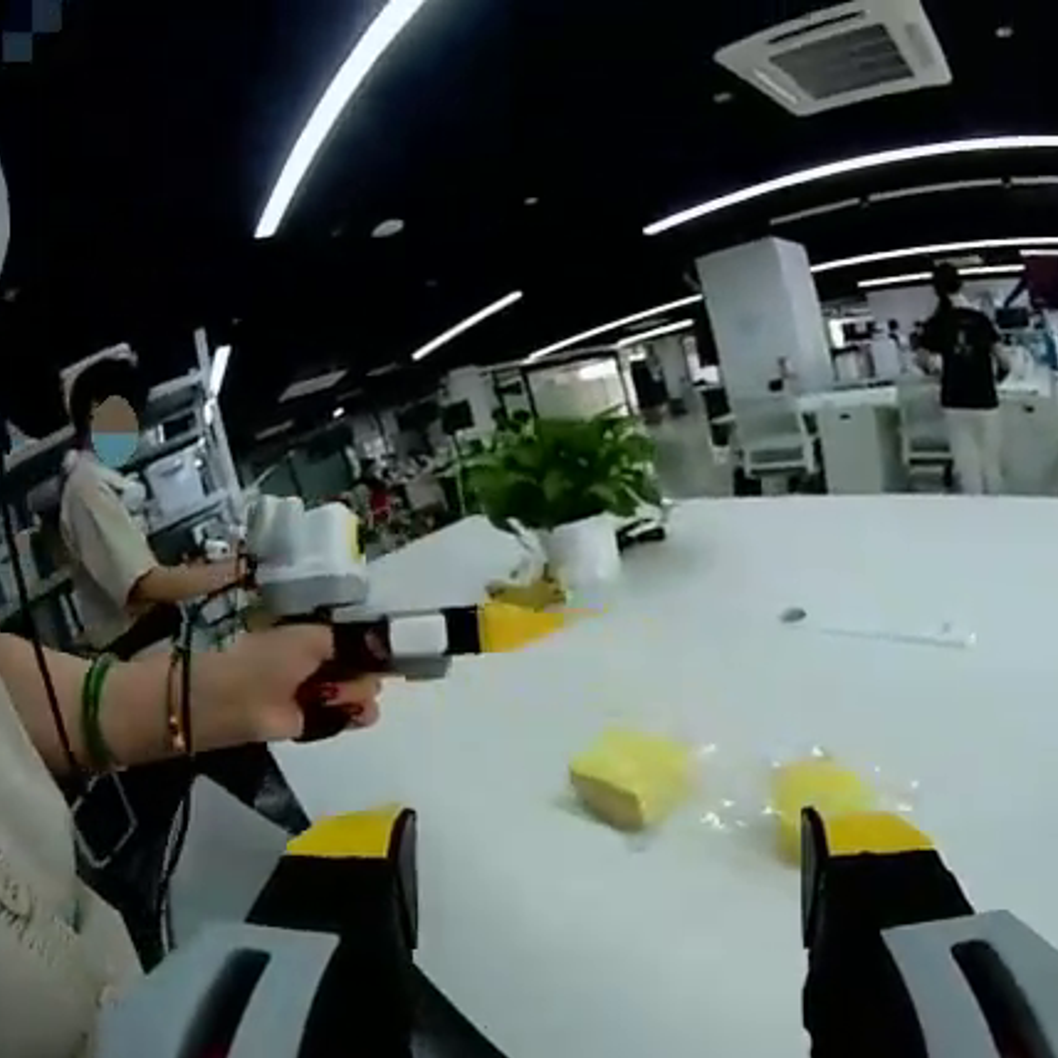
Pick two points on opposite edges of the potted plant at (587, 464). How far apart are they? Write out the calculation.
Actual size ≈ 27.4 cm
Edge pixels: (532, 530), (626, 419)
Apparent size = √((626 − 532)² + (530 − 419)²) = 145 px
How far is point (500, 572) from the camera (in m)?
1.26
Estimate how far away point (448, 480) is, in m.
6.03
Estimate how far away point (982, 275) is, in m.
4.44
